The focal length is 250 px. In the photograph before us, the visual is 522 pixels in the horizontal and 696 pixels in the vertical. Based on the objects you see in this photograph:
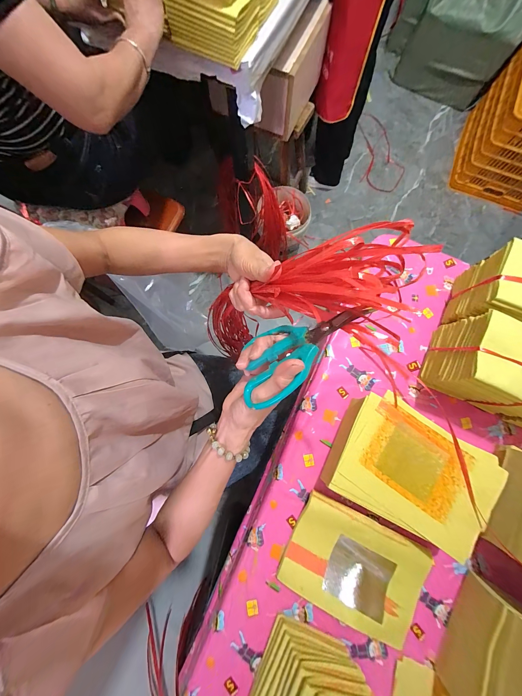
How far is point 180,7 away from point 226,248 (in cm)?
57.7

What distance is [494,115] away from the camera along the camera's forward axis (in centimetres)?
123.0

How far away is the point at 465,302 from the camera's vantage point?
0.462 meters

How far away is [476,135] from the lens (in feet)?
4.297

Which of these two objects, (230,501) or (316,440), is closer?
(316,440)

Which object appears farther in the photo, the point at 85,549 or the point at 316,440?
the point at 316,440

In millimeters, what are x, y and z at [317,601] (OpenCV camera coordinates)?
(91, 404, 396)

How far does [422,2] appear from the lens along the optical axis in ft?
4.417

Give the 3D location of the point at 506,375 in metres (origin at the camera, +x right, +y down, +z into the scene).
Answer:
(0.362, 0.040, 0.365)

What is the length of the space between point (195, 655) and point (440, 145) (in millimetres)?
2331

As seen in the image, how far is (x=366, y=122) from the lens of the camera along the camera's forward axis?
57.47 inches

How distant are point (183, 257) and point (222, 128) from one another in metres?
1.273

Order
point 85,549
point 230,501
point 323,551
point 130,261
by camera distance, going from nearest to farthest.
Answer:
point 85,549 → point 130,261 → point 323,551 → point 230,501

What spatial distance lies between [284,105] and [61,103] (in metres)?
0.690

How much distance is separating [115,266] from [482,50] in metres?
2.163

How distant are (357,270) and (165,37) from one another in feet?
2.468

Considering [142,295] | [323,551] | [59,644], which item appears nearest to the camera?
[59,644]

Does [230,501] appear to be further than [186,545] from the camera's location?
Yes

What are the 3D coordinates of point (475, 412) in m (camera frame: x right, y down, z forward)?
(0.418, 0.125, 0.484)

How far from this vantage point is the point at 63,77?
0.382 m

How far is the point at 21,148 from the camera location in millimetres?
510

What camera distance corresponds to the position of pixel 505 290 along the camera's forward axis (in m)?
0.397

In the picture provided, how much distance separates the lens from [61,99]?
1.323ft
